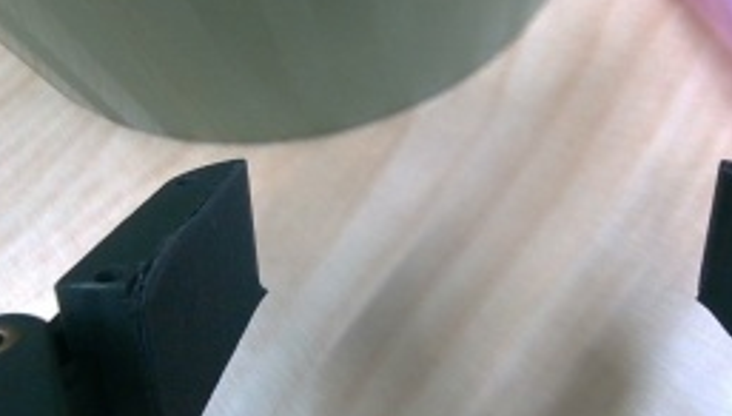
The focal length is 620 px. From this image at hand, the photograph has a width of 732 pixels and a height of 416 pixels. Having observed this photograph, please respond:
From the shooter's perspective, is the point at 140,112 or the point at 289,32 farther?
the point at 140,112

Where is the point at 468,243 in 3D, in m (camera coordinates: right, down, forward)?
(0.022, 0.008, 0.131)

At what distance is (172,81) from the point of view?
12.7 cm

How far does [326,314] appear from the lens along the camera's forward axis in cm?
12.8

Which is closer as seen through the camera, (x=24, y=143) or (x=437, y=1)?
(x=437, y=1)

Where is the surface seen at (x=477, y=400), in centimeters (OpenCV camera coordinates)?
(2.1, 3.7, 11.8)

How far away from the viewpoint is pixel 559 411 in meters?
0.12

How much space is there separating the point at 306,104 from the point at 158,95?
30 mm

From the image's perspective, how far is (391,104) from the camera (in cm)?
14.3

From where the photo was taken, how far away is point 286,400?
4.80 inches

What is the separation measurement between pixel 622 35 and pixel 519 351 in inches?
3.36

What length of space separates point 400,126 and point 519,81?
32 millimetres

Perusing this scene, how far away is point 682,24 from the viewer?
150 mm

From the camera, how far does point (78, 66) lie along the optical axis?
0.13 m

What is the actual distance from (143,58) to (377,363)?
7.4 cm

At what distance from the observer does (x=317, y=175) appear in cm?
14.2

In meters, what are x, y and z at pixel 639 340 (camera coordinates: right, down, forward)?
(0.054, 0.026, 0.118)

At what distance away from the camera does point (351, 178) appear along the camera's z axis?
5.53 inches

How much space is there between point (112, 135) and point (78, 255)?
0.03 metres

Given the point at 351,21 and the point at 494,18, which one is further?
the point at 494,18
